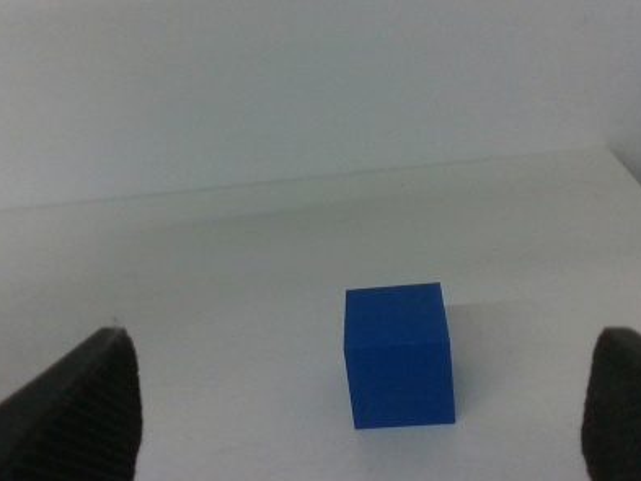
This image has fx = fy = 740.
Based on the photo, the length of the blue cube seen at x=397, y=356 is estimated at 2.7 inches.
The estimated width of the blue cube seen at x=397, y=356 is 1.9 inches.
